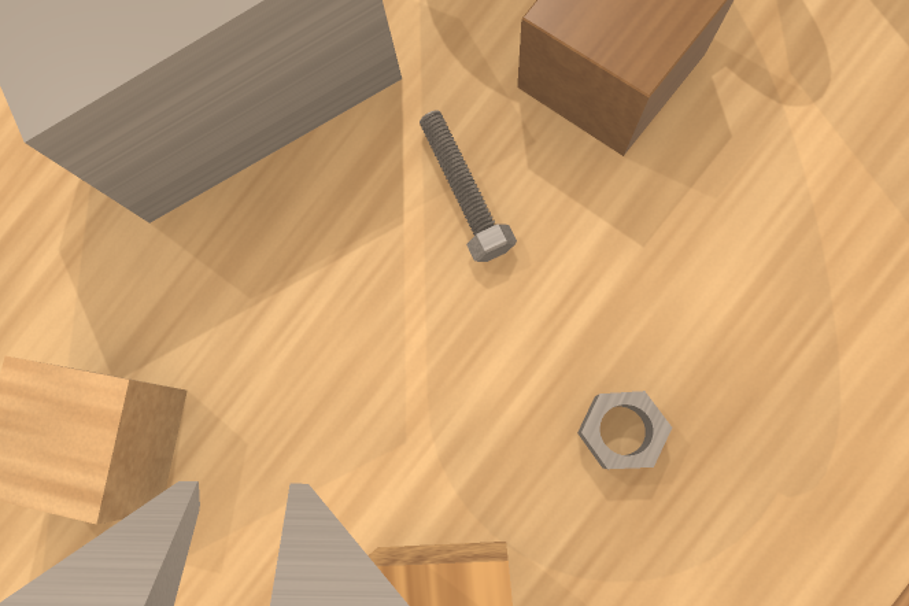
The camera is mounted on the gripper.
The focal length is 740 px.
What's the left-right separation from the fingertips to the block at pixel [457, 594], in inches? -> 1.6 inches to the right, more or less.
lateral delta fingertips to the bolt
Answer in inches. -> Around 1.9 inches to the right.
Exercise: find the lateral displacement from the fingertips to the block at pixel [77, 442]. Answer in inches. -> 1.5 inches to the left to line up with the block at pixel [77, 442].
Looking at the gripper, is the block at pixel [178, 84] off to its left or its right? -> Looks like left.
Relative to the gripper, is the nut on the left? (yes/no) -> no
